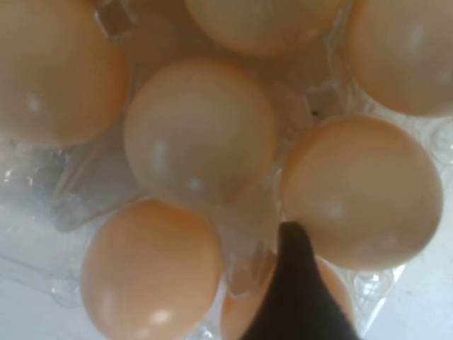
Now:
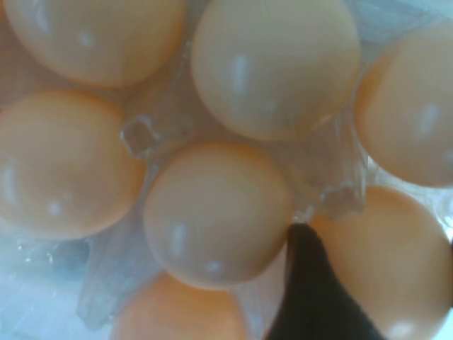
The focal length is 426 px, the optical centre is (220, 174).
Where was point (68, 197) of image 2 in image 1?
[44, 97]
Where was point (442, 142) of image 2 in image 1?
[433, 47]
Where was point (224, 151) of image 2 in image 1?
[208, 61]
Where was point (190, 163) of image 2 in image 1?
[172, 72]
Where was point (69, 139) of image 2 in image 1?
[46, 36]
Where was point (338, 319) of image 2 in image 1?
on the gripper
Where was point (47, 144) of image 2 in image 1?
[24, 39]
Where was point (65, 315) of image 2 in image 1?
[50, 248]
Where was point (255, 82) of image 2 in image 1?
out of view
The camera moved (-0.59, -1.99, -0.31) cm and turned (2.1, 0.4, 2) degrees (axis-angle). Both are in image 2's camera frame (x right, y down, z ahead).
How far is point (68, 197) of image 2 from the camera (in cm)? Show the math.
Match in image 1: (44, 97)
Lens distortion: small
Corrected for the turn = (44, 97) rotated by (-2.1, -0.4, -2) degrees = (39, 119)
Shift in y = 119 - 197 = -78 px
Pixels from centre = 119 - 174 = -55 px
Depth = (focal length * move down - pixels from centre * move ahead) / shift = (426 * (-1.99) - (-55) * (-0.31)) / (-78) = (-847.74 - 17.05) / (-78) = -864.79 / (-78) = 11.1 cm
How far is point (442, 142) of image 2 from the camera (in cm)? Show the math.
Match in image 1: (433, 47)
Lens distortion: small
Corrected for the turn = (433, 47) rotated by (-2.1, -0.4, -2) degrees = (423, 57)
Shift in y = 57 - 142 = -85 px
Pixels from centre = 57 - 174 = -117 px
Depth = (focal length * move down - pixels from centre * move ahead) / shift = (426 * (-1.99) - (-117) * (-0.31)) / (-85) = (-847.74 - 36.27) / (-85) = -884.01 / (-85) = 10.4 cm
